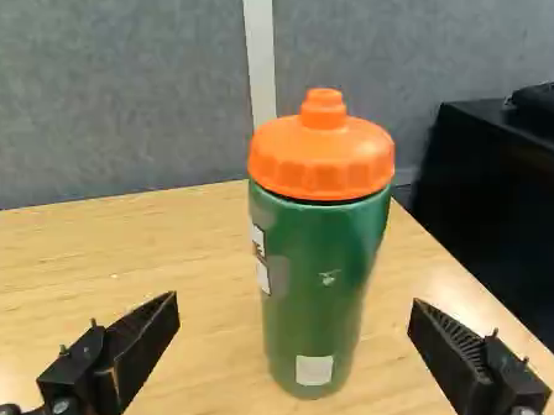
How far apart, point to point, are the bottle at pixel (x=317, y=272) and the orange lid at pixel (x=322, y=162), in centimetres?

~5.3cm

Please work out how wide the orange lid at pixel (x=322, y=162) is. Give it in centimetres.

~6.1cm

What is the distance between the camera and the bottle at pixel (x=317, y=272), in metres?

~0.139m

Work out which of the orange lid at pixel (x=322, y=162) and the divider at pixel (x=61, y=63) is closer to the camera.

The orange lid

